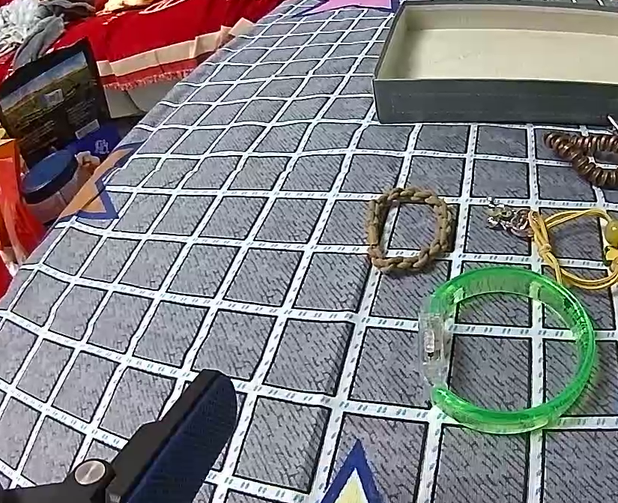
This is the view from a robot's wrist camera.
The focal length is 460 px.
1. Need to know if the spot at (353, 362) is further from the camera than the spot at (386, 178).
No
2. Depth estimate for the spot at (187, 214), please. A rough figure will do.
30 centimeters
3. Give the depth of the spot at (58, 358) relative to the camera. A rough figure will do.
24 centimeters
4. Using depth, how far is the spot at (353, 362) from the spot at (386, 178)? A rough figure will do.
13 centimeters
